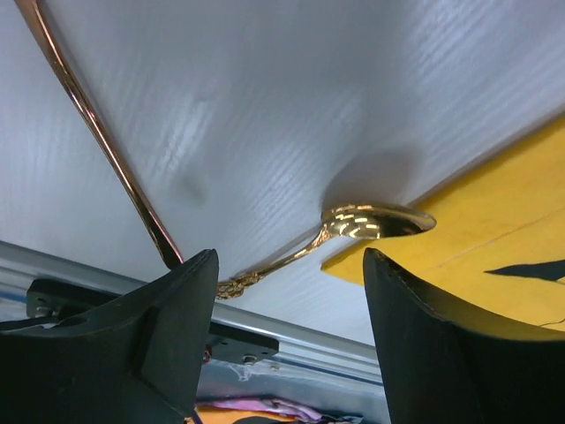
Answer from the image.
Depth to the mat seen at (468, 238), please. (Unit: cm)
16.2 cm
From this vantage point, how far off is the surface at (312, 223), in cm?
16.4 cm
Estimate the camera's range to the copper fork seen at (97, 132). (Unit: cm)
12.5 cm
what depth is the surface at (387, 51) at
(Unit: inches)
3.8 in
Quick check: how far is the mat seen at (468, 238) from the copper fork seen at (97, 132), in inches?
6.5 in
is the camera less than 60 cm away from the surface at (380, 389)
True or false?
true
